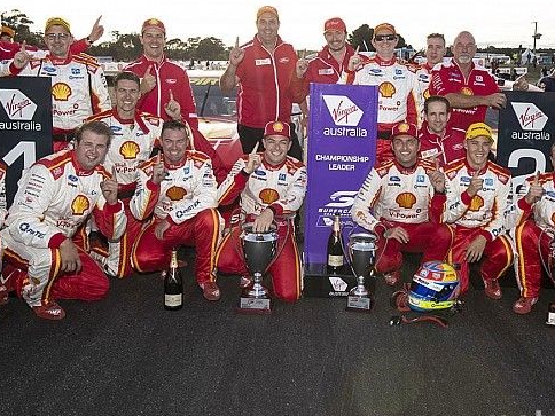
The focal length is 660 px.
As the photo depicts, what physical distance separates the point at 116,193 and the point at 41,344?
122cm

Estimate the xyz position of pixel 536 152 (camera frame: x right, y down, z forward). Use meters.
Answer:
(2.54, -0.54, 6.40)

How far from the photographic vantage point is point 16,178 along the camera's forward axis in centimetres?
592

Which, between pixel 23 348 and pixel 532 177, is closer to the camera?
pixel 23 348

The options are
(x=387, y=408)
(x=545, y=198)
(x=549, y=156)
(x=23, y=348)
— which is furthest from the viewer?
(x=549, y=156)

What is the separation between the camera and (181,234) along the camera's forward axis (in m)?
5.57

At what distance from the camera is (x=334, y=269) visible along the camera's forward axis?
548cm

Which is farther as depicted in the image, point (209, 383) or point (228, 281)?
point (228, 281)

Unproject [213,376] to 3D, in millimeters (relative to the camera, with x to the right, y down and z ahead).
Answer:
(-371, 984, 3949)

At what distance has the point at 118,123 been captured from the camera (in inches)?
232

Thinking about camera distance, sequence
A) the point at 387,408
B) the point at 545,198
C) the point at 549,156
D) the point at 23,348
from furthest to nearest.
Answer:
the point at 549,156 > the point at 545,198 > the point at 23,348 > the point at 387,408

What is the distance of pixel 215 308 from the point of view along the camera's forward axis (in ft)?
16.8

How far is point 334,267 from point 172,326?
1.40 meters

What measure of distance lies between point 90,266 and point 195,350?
1472 mm

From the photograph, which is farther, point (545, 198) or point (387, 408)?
point (545, 198)

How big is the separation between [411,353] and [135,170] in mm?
2980

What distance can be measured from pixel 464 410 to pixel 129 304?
2.74 meters

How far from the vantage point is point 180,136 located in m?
5.51

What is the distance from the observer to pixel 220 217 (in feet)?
17.9

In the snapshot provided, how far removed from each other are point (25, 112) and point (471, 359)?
163 inches

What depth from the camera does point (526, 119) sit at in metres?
6.35

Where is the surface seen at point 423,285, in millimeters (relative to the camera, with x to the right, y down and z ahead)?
(1053, 560, 4764)

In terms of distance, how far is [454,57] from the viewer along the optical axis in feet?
22.7
